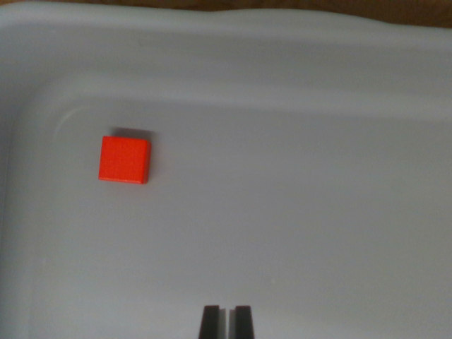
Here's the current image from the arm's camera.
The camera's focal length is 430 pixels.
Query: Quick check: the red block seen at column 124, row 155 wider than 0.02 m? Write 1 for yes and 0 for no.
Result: 1
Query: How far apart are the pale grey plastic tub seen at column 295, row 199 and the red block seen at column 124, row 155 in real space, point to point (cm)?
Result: About 17.9 cm, straight-line.
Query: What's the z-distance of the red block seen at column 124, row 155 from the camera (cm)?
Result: 42.9 cm from the camera.
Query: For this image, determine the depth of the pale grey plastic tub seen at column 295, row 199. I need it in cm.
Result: The pale grey plastic tub seen at column 295, row 199 sits about 44.6 cm away.
